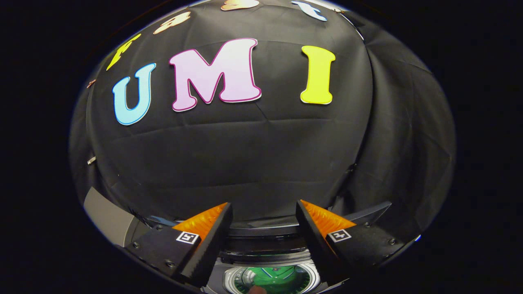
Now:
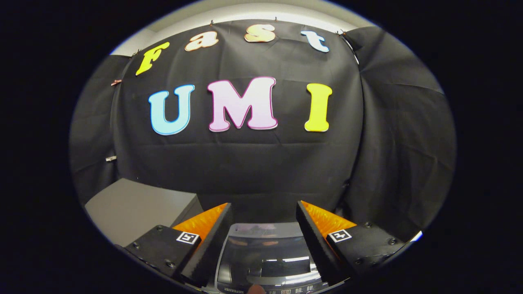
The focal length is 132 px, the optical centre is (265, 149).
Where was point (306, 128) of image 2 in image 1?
[303, 99]
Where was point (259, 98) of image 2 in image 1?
[234, 63]
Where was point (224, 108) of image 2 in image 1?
[189, 80]
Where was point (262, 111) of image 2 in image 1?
[238, 78]
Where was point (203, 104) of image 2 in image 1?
[165, 81]
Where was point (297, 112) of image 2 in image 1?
[289, 78]
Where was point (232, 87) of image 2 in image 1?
[198, 55]
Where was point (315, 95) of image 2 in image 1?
[313, 59]
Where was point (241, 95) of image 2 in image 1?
[209, 62]
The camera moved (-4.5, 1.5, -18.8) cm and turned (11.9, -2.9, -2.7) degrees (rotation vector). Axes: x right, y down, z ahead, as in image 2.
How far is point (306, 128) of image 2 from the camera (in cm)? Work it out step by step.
In image 1: (303, 99)
Lens distortion: too large to triangulate
Depth by eye: about 69.0 cm
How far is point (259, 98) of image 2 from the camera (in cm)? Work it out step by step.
In image 1: (234, 63)
Lens distortion: too large to triangulate
Depth by eye: about 63.5 cm
